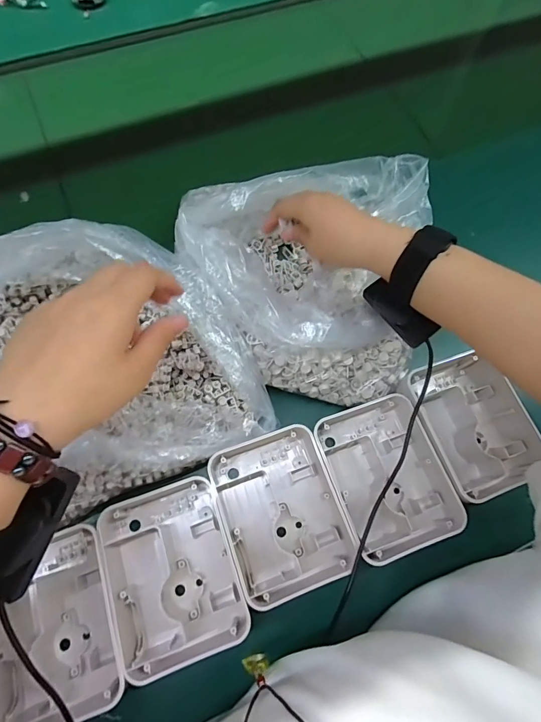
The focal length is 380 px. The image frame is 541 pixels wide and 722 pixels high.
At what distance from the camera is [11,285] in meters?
0.34

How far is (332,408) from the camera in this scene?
15.02 inches

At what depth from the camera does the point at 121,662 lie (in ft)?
0.90

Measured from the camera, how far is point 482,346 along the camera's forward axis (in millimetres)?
287

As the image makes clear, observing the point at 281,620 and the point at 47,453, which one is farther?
the point at 281,620

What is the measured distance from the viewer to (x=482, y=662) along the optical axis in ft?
0.66

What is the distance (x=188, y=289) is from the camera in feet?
1.08

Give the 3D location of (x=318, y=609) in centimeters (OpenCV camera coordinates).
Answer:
(4.5, 23.1, 35.0)

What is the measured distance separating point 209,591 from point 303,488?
0.12 m

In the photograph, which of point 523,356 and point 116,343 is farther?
point 523,356

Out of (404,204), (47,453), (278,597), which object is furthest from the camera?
(404,204)

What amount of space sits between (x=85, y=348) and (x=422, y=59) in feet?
3.72

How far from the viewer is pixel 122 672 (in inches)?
10.69

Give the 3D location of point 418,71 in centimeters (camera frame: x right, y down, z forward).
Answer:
(37.0, -72.3, 93.9)

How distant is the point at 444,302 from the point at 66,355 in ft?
0.86

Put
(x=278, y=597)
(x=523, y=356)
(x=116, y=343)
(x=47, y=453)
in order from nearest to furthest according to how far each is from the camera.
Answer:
(x=47, y=453) < (x=116, y=343) < (x=523, y=356) < (x=278, y=597)

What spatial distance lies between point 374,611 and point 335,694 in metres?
0.11

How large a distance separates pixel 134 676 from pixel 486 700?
0.23 m

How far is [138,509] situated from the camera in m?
0.35

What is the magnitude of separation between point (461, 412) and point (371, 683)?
26.1 cm

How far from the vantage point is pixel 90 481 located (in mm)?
312

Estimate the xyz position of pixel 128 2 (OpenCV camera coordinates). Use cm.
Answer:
(-23.3, -59.0, 62.0)

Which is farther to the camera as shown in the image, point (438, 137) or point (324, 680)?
point (438, 137)
